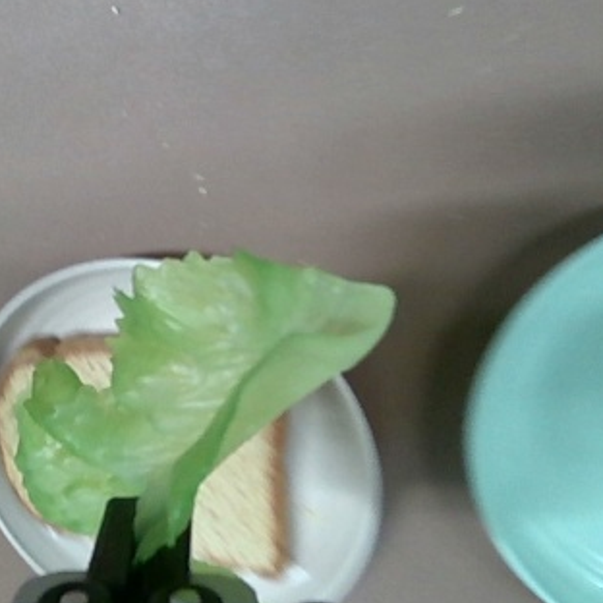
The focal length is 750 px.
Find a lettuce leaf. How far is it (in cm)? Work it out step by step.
Pixel: (225, 339)
Edge pixels: (43, 514), (296, 267)
Apparent span = √((296 − 43)² + (514 − 267)²) = 354 px
Actual span ≈ 7.2 cm
Depth = focal length × actual span ÷ apparent span = 750 × 7.2 ÷ 354 = 15.3 cm
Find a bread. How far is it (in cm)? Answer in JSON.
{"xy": [242, 497], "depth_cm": 33.6}
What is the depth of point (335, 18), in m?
0.284
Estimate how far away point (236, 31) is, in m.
0.297
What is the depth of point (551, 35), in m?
0.264
